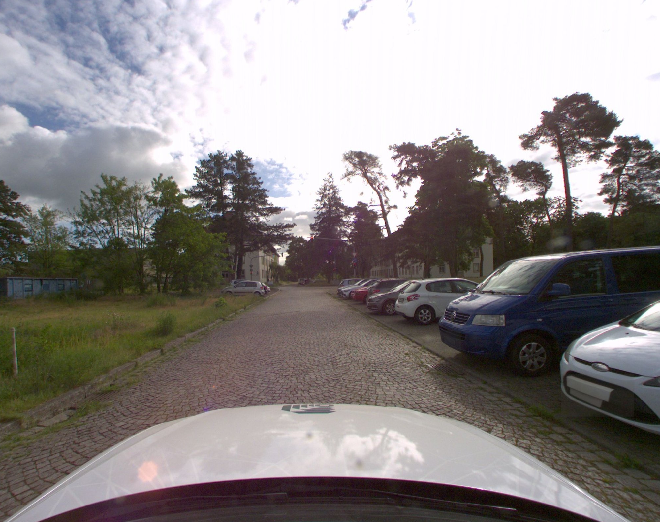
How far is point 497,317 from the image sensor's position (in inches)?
206

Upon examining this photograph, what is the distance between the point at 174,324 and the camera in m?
8.34

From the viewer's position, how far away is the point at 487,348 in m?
5.23

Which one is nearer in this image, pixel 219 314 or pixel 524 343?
pixel 524 343

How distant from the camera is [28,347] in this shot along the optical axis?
16.1 ft

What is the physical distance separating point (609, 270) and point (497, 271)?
1.70 meters

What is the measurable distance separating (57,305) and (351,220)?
189 ft

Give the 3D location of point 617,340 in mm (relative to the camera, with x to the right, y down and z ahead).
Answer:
(3067, 855, 3667)

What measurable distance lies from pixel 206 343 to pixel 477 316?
613 centimetres

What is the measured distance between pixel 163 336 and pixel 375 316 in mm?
8149

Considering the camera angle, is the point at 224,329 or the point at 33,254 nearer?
the point at 224,329

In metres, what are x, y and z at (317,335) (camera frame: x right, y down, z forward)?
(-0.35, 1.96, 8.38)

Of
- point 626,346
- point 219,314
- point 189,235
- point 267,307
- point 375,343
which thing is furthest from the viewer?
point 189,235

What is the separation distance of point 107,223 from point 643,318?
94.2 ft

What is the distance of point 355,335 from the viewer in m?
8.37

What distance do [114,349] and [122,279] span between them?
2396 centimetres

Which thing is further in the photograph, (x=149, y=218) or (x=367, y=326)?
(x=149, y=218)

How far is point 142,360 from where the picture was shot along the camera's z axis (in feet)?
19.9

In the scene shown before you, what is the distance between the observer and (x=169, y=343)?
7.48m

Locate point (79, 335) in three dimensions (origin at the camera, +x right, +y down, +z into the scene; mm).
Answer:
(-5814, 1702, 6850)

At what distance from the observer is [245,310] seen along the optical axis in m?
16.6

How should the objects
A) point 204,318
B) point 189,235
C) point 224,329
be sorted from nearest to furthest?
point 224,329 → point 204,318 → point 189,235

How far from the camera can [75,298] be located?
58.1 ft
